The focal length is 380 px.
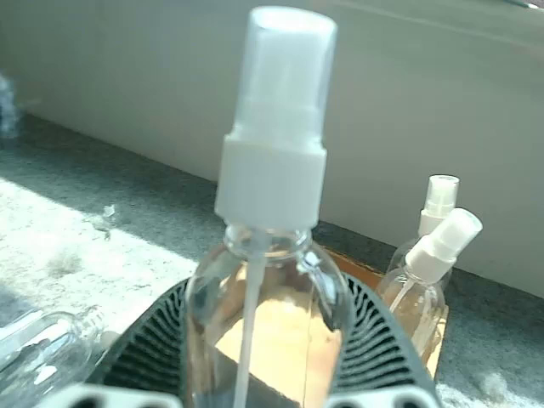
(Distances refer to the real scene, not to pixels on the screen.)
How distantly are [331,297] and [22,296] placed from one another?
0.278 meters

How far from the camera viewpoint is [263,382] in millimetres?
93

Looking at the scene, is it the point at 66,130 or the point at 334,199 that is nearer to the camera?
the point at 334,199

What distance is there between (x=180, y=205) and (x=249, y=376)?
1.242 ft

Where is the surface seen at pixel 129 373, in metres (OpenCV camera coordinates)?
(-0.031, 0.035, 0.080)

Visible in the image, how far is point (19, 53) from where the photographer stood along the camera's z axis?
1.893ft

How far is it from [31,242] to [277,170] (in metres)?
0.335

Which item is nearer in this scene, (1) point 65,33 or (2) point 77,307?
(2) point 77,307

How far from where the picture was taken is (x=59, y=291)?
294mm

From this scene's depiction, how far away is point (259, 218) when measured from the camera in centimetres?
9.0

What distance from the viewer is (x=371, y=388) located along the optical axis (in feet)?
0.261

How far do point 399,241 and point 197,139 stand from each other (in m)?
0.292

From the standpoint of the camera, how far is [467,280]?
43.2 cm

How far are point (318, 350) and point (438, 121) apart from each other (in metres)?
0.369

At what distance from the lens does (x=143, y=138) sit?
0.547 metres

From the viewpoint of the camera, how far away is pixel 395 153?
432mm

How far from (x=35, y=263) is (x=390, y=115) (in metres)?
0.368

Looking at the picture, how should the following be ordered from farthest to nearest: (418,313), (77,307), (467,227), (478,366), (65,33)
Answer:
(65,33) → (478,366) → (77,307) → (418,313) → (467,227)

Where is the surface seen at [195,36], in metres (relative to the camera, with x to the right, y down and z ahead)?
(-0.105, -0.204, 0.469)

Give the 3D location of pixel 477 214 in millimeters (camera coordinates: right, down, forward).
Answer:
(216, 11, 424)

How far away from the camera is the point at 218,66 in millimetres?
472

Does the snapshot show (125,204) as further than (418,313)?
Yes

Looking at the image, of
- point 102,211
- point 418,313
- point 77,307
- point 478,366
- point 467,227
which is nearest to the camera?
point 467,227
